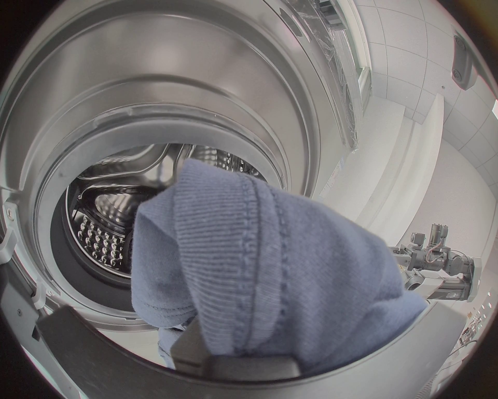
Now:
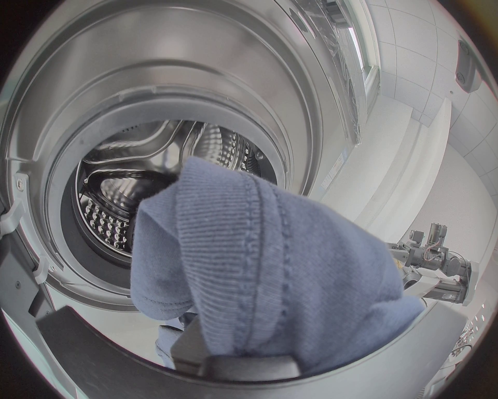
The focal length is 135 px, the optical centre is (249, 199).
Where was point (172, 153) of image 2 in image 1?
[166, 166]
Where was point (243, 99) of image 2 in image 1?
[233, 115]
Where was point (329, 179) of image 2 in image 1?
[327, 187]
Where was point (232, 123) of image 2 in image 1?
[222, 143]
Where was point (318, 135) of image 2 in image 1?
[316, 146]
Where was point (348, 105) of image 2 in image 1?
[345, 112]
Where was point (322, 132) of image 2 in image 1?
[319, 142]
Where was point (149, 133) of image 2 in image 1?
[142, 147]
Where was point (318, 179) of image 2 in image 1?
[316, 189]
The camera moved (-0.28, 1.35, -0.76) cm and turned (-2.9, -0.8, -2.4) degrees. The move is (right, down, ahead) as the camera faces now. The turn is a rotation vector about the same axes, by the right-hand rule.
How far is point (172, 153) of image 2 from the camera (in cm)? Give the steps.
Match in image 1: (166, 166)
Lens distortion: too large to triangulate
Estimated depth ≈ 31.4 cm
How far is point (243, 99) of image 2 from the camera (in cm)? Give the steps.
Match in image 1: (233, 115)
Lens distortion: too large to triangulate
Estimated depth ≈ 9.1 cm
